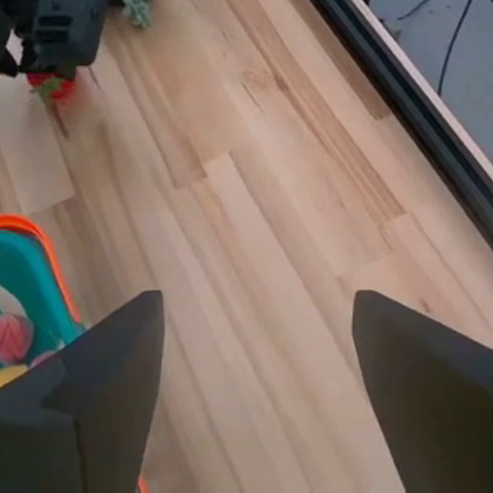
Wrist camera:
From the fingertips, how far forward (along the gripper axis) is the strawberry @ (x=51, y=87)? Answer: 0.315 metres
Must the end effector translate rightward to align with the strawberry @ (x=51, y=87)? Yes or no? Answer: No
